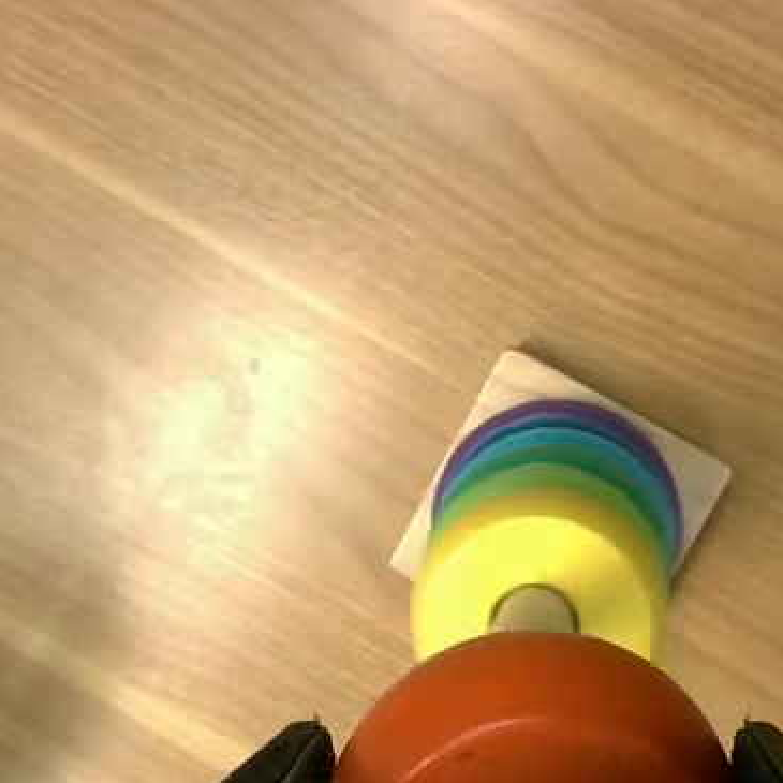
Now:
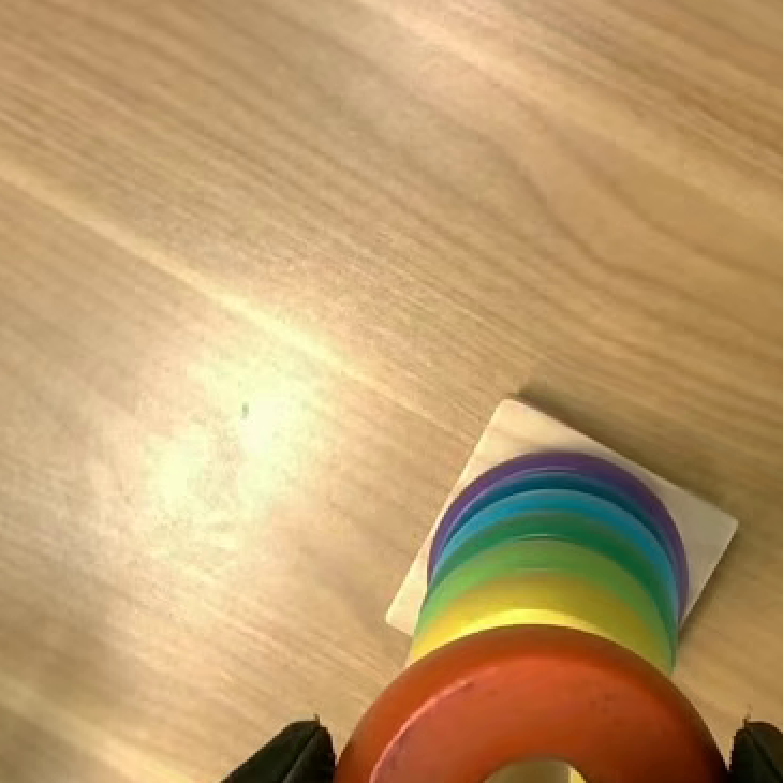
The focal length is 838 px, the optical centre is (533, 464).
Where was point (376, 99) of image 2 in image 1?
[382, 61]
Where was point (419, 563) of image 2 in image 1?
[422, 510]
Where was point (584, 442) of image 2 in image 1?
[582, 392]
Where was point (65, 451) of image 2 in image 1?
[79, 405]
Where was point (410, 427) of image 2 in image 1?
[415, 380]
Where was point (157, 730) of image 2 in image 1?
[169, 676]
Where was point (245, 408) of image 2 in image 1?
[255, 363]
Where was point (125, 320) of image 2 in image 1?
[138, 277]
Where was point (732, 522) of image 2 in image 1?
[725, 470]
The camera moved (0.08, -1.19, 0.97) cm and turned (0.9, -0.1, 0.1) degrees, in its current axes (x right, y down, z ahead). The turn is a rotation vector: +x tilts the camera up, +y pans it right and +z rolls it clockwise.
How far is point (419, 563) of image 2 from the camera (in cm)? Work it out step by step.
In image 1: (422, 510)
Lens distortion: small
With the camera's turn undone = (422, 510) rotated by (-0.9, 0.1, -0.1) degrees = (423, 523)
Disparity in y = 523 − 563 = -40 px
Pixels from centre = 523 − 464 = 59 px
Depth = (focal length × move down − pixels from centre × move ahead) ÷ disparity = (838 × (-1.19) − 59 × 0.97) ÷ (-40) = (-997.22 − 57.23) ÷ (-40) = -1054.45 ÷ (-40) = 26.4 cm
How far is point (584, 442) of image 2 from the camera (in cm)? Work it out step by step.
In image 1: (582, 392)
Lens distortion: small
With the camera's turn undone = (582, 392) rotated by (-0.9, 0.1, -0.1) degrees = (583, 405)
Disparity in y = 405 − 442 = -37 px
Pixels from centre = 405 − 464 = -59 px
Depth = (focal length × move down − pixels from centre × move ahead) ÷ disparity = (838 × (-1.19) − (-59) × 0.97) ÷ (-37) = (-997.22 − (-57.23)) ÷ (-37) = -939.99 ÷ (-37) = 25.4 cm
